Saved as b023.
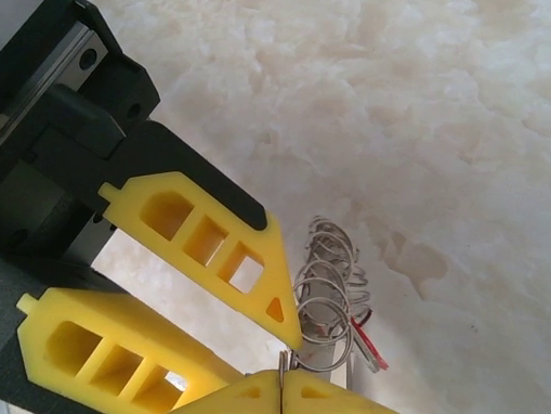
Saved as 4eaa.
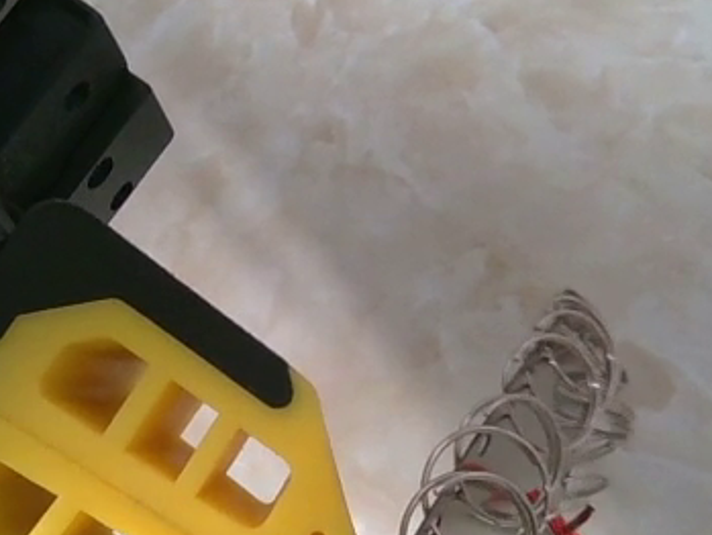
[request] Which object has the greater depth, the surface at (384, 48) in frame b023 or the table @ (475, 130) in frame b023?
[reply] the surface at (384, 48) in frame b023
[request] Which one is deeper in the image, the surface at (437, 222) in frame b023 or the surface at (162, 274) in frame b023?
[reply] the surface at (162, 274) in frame b023
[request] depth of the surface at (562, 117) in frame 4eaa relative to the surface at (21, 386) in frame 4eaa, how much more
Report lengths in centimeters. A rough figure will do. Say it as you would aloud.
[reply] twenty-one centimetres
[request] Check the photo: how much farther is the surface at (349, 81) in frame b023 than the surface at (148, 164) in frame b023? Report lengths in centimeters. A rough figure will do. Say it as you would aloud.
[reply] twenty-three centimetres
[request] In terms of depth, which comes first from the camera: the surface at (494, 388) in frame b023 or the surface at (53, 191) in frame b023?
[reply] the surface at (53, 191) in frame b023
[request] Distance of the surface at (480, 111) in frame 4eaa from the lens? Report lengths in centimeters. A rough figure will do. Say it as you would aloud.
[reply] thirty-one centimetres
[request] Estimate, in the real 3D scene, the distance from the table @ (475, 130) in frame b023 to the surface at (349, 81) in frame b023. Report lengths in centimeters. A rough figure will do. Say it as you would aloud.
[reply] ten centimetres
